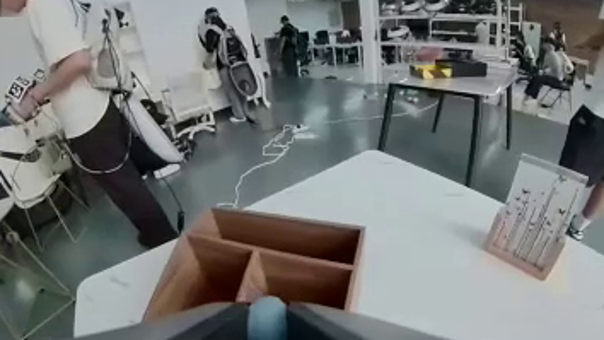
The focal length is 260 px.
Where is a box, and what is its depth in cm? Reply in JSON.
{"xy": [236, 257], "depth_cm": 26.7}
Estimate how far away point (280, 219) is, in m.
0.285
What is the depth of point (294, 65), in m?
5.532
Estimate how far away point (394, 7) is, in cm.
342.6
